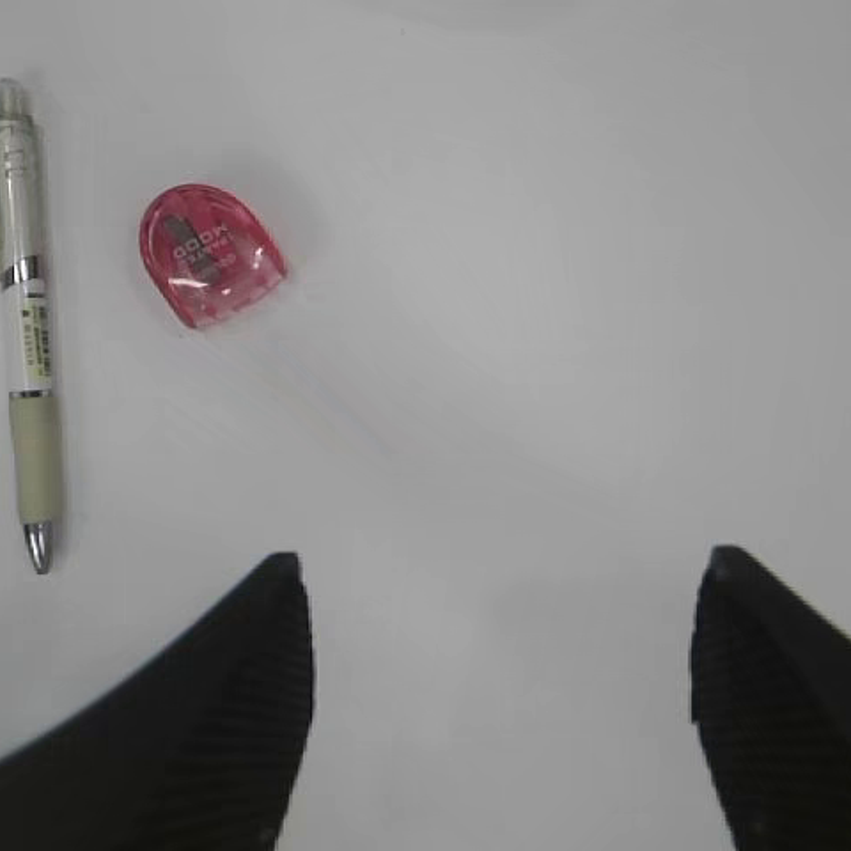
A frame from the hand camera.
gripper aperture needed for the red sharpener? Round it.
4 centimeters

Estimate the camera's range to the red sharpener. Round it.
27 centimeters

